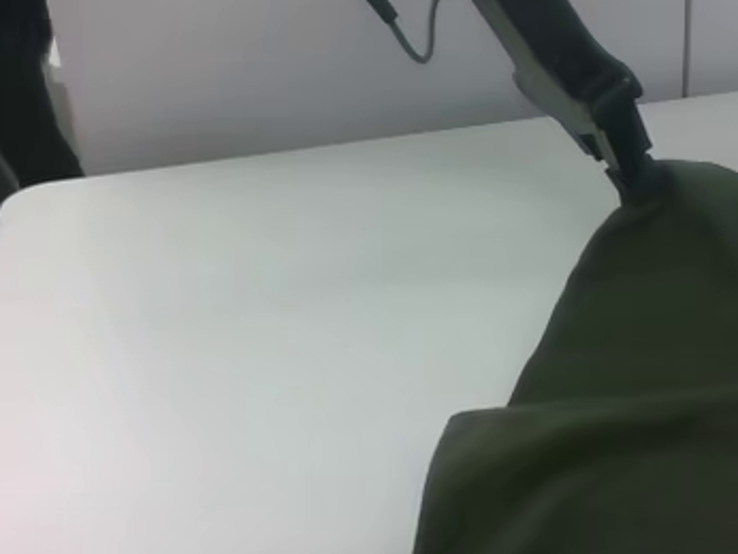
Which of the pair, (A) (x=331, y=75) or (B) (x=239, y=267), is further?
(A) (x=331, y=75)

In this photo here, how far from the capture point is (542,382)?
540mm

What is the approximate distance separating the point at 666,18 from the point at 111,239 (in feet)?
1.203

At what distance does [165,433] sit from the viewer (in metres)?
0.542

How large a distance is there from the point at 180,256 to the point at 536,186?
7.91 inches

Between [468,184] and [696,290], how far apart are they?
7.27 inches

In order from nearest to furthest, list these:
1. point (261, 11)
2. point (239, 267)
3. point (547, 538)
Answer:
point (547, 538)
point (239, 267)
point (261, 11)

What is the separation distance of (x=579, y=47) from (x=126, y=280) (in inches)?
10.19

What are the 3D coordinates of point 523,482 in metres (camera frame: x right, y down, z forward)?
(0.057, 0.077, 0.476)

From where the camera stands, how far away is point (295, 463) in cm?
51.2

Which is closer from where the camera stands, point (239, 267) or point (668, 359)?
point (668, 359)

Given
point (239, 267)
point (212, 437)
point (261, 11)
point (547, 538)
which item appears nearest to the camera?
point (547, 538)

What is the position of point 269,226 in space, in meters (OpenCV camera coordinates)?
(-0.054, -0.027, 0.712)

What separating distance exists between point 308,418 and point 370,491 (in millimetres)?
59

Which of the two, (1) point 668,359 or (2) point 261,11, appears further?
(2) point 261,11

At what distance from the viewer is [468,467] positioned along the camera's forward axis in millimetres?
487

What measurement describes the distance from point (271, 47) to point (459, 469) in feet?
1.280

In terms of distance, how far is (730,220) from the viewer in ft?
2.021

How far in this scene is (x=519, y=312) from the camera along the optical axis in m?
0.600

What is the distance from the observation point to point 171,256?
689mm

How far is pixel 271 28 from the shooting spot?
79.4cm

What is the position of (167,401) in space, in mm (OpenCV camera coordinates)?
(-87, 54, 562)

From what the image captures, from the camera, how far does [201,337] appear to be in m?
0.609
